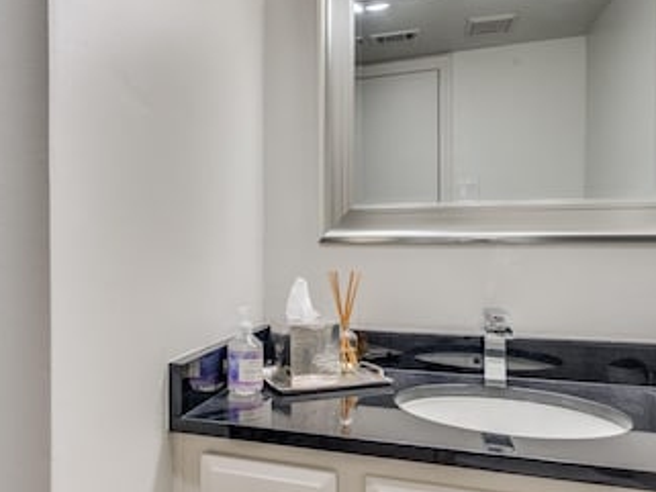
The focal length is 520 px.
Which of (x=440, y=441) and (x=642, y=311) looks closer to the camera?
(x=440, y=441)

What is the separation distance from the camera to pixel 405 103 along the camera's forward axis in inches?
55.3

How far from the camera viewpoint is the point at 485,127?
1.36m

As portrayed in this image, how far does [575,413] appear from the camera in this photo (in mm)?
1150

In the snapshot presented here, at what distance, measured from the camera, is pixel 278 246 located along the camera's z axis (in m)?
1.45

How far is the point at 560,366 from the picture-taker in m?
1.28

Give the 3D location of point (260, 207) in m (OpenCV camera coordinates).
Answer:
(-0.20, -0.11, 1.44)

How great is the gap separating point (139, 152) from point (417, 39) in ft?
2.80

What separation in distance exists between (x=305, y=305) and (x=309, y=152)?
467 mm

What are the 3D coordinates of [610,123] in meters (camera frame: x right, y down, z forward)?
(0.63, -0.28, 1.32)

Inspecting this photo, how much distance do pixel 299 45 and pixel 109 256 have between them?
932 millimetres

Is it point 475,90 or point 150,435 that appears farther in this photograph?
point 475,90

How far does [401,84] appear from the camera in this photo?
1.41 meters

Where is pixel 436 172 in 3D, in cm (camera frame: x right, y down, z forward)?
(26, -18, 139)

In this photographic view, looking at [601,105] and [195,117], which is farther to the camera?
[601,105]

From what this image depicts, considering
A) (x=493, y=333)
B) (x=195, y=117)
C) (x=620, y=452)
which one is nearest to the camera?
(x=620, y=452)

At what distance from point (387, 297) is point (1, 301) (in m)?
0.95

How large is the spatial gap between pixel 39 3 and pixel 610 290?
128cm

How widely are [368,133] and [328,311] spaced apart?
485mm

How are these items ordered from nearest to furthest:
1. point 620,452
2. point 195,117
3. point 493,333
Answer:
point 620,452
point 195,117
point 493,333

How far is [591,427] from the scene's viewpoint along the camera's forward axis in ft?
3.64

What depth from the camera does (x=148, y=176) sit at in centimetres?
86

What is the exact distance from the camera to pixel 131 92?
2.68 ft
